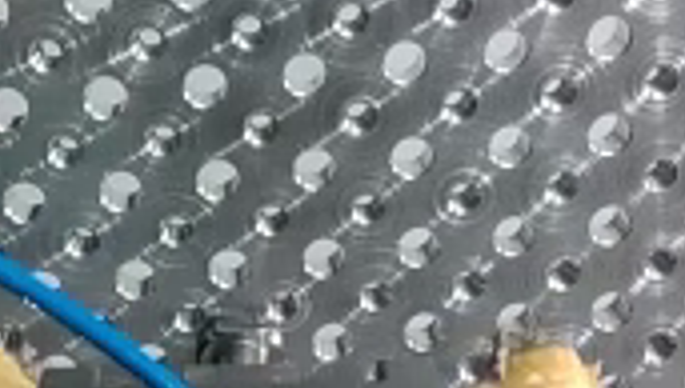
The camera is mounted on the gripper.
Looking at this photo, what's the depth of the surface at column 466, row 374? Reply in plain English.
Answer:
Roughly 10.4 inches.
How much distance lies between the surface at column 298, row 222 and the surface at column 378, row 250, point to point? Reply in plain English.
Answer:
Estimated: 0.7 inches.
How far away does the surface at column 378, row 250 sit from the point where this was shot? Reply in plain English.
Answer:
Maybe 9.9 inches.
